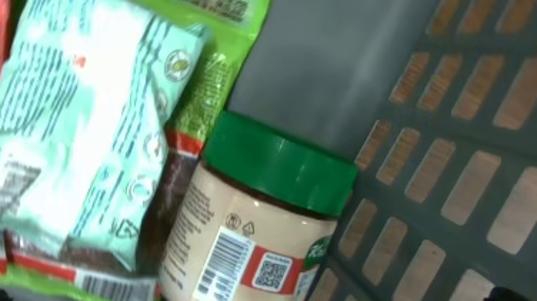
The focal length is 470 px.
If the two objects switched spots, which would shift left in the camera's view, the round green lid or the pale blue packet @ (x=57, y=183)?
the round green lid

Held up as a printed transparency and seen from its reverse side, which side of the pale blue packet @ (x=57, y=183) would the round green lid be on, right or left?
left

